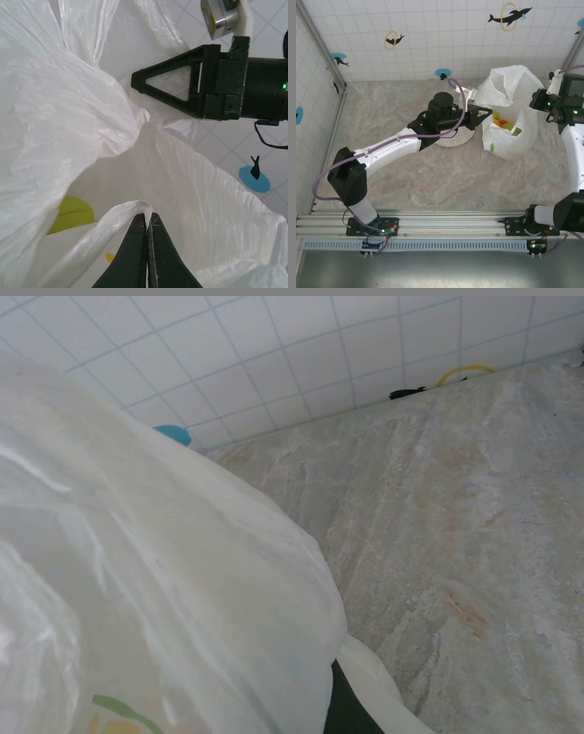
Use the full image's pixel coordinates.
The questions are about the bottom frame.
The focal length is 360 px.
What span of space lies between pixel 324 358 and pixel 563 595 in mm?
380

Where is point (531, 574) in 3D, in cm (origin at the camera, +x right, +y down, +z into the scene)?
(22.8, 5.6, 34.1)

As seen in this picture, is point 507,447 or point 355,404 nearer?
point 507,447

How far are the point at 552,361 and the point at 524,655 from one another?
0.365m

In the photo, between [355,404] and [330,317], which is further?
[355,404]

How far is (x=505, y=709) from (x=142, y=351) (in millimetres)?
558

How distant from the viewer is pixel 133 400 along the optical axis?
530 mm

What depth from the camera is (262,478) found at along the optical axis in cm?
52.2

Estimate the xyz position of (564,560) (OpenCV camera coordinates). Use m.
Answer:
(0.256, 0.043, 0.336)

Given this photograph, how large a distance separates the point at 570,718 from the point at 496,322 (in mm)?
424

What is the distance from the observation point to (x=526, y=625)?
323mm

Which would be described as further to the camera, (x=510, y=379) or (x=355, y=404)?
(x=355, y=404)

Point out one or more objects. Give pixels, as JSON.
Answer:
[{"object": "bag", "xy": [155, 570]}]

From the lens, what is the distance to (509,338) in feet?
1.466

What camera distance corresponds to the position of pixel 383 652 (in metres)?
0.356

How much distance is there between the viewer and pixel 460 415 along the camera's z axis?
45.2 cm

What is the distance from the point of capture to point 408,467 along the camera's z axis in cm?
44.5

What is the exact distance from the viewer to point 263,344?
1.491 ft
